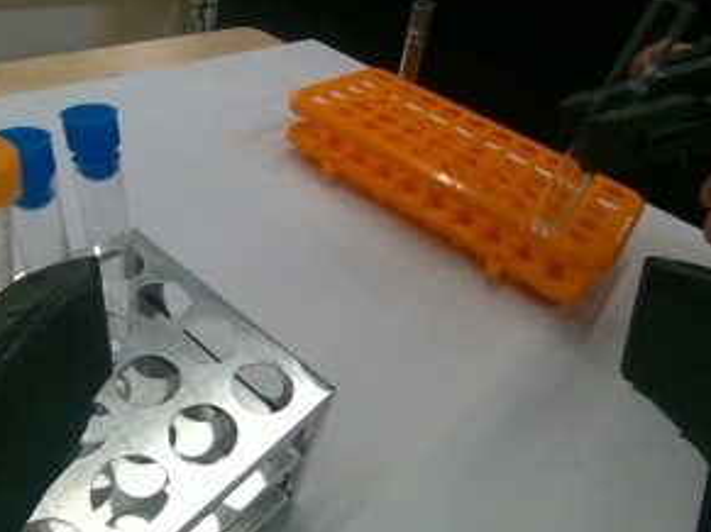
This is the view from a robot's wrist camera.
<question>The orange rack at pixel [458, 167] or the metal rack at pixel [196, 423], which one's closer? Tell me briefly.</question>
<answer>The metal rack, it seems.</answer>
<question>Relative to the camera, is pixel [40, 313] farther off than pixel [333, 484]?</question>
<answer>no</answer>
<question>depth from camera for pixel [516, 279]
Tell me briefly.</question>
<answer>Depth: 35.5 centimeters.</answer>
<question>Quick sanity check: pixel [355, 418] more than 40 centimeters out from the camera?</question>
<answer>no</answer>
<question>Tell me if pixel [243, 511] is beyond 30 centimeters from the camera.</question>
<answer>no</answer>
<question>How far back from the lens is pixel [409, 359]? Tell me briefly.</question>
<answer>Pixel [409, 359] sits about 28.6 centimeters away.</answer>
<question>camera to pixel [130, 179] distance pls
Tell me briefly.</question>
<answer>I'd say 34.1 centimeters.</answer>
